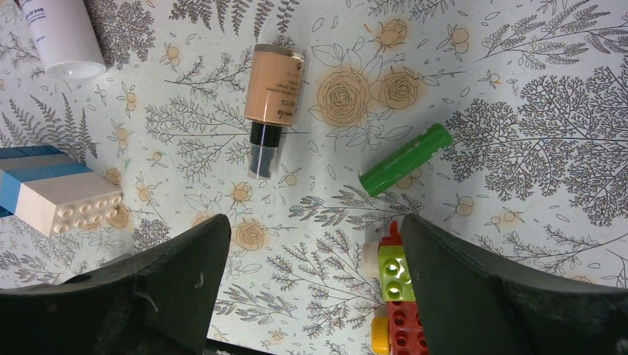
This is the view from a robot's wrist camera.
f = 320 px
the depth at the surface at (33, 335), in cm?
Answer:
about 5.1cm
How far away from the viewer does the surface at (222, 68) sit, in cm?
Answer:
about 26.4cm
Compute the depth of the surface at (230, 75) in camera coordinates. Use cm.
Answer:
about 26.3cm
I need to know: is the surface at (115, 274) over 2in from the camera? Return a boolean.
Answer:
true
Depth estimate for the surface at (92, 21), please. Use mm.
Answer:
about 289mm
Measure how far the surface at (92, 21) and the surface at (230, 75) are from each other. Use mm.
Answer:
about 148mm
